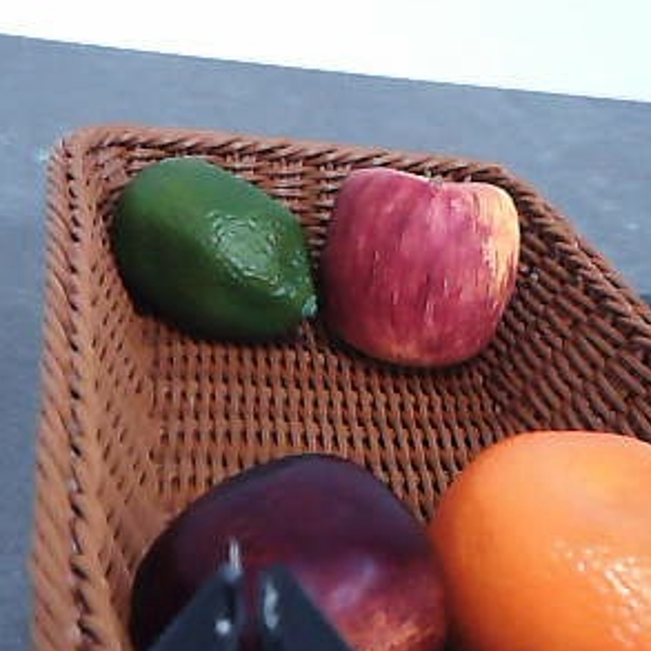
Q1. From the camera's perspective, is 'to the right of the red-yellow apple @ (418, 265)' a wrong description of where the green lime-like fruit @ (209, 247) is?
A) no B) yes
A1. B

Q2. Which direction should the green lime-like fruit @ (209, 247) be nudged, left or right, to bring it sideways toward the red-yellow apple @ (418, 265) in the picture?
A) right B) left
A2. A

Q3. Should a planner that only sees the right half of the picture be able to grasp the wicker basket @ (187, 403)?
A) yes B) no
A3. B

